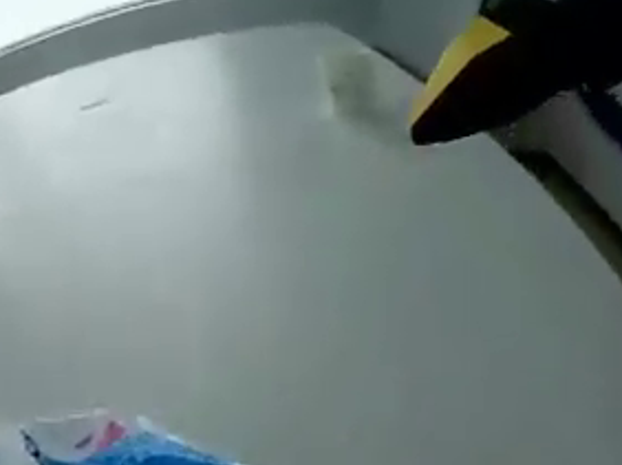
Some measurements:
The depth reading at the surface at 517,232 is 14.0 inches.
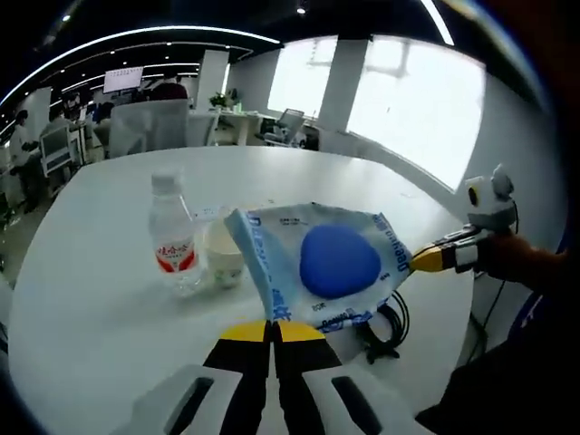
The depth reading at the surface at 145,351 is 6.4 inches.
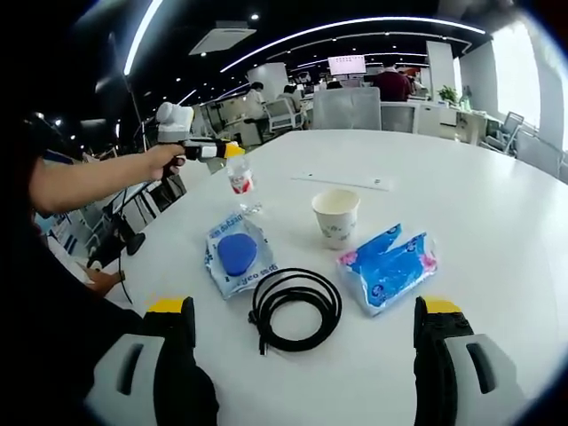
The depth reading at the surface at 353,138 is 32.4 inches.
